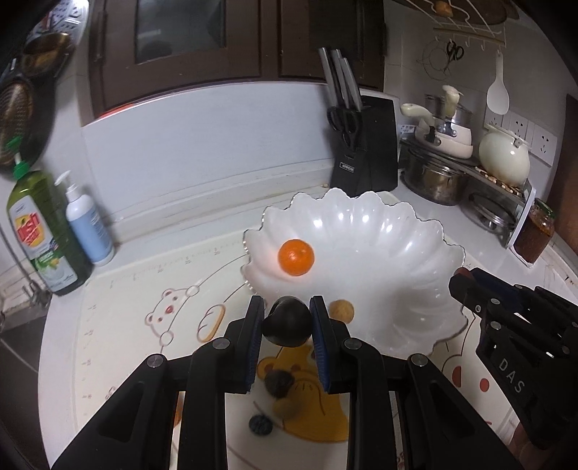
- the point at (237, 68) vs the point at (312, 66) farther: The point at (312, 66).
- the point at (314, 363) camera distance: 21 cm.
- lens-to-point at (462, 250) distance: 23 cm.
